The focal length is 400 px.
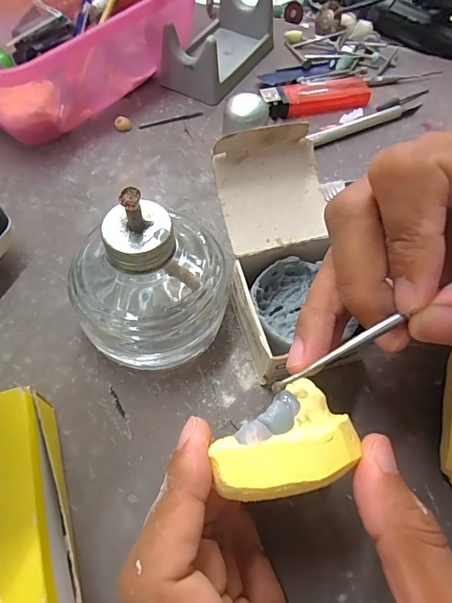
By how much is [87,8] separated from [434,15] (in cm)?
27.2

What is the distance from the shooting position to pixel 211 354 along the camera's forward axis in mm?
203

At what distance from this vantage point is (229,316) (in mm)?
215

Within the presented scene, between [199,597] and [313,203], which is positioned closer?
[199,597]

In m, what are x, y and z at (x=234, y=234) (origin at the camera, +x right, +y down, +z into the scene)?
(0.004, -0.031, 0.193)

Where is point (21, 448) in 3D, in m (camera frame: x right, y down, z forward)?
(-0.078, 0.056, 0.144)

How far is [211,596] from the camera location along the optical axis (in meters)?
0.093

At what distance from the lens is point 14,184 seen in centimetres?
25.7

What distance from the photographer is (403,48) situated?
13.74 inches

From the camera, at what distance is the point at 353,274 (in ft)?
0.442

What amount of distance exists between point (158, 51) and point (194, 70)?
44 mm

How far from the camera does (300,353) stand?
0.144 metres

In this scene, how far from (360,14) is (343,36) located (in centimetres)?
2.3

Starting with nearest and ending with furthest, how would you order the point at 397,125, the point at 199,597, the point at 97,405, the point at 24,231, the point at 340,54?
the point at 199,597 < the point at 97,405 < the point at 24,231 < the point at 397,125 < the point at 340,54

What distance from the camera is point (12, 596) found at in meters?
0.122

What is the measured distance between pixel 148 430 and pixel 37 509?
0.059m

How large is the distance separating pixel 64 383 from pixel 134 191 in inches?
4.16

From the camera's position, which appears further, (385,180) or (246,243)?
(246,243)

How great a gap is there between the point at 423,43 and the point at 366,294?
0.316 meters

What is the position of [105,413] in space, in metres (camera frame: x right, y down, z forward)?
(-0.058, 0.054, 0.185)

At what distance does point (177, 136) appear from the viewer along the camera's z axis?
28.6cm

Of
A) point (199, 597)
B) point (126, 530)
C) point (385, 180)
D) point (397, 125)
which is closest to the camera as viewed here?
point (199, 597)

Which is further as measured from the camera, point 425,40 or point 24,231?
point 425,40
